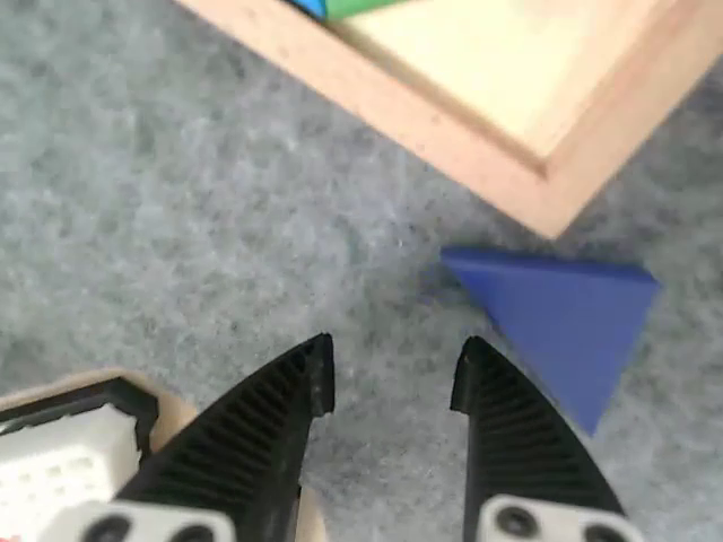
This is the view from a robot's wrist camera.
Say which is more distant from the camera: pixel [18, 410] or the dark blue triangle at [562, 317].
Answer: Pixel [18, 410] sits farther back.
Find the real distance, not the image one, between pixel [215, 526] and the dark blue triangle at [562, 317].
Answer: Roughly 0.096m.
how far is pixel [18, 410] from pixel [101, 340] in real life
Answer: It's about 0.036m.
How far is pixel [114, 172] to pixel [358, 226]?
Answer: Close to 0.059m.
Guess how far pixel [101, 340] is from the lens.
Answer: The camera is 0.145m from pixel [101, 340].
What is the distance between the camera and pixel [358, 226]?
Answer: Roughly 0.127m from the viewpoint.
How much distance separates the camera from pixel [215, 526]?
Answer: Maybe 0.072m.
